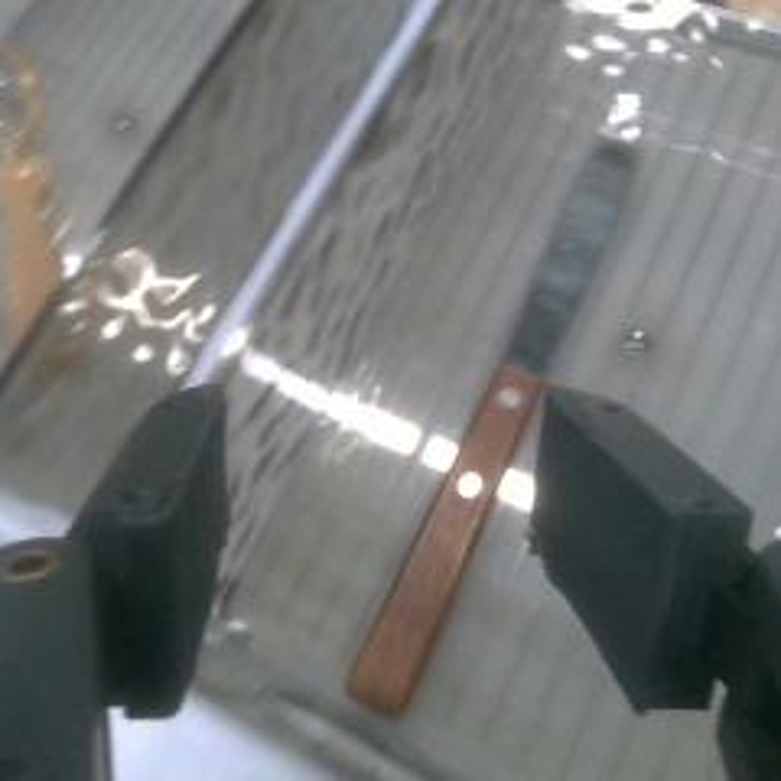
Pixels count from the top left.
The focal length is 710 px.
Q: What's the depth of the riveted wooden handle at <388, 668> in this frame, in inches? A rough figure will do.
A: About 7 in
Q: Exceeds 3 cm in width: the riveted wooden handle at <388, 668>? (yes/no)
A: No
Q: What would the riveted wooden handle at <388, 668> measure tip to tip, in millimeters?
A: About 102 mm
